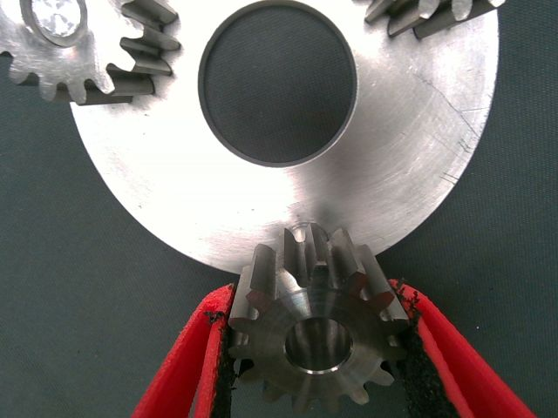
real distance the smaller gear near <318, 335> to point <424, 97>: 3.1 inches.
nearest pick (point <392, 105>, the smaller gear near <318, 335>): The smaller gear near <318, 335>.
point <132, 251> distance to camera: 5.2 inches.
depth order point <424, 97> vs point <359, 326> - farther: Point <424, 97>.
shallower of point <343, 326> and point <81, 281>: Point <343, 326>.
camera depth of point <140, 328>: 5.7 inches.
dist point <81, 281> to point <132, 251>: 1.1 inches.
